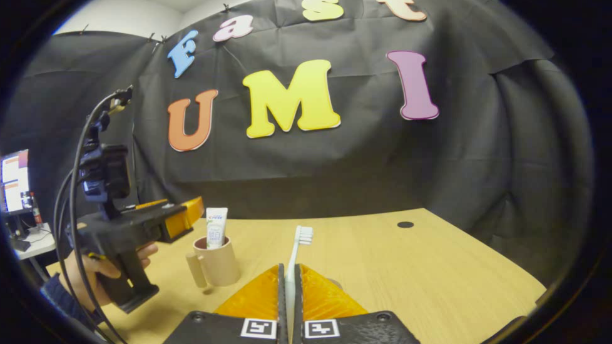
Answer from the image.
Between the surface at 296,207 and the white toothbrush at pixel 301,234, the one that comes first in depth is the white toothbrush at pixel 301,234.
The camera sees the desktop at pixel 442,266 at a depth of 29.6 centimeters.
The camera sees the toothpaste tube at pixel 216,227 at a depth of 32.8 centimeters.
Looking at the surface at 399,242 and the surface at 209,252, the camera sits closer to the surface at 209,252.
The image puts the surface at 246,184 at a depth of 76.5 centimeters.
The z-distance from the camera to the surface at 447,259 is 31.7 centimeters.
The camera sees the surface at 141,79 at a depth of 85.9 centimeters.
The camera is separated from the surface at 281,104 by 72.3 centimeters.
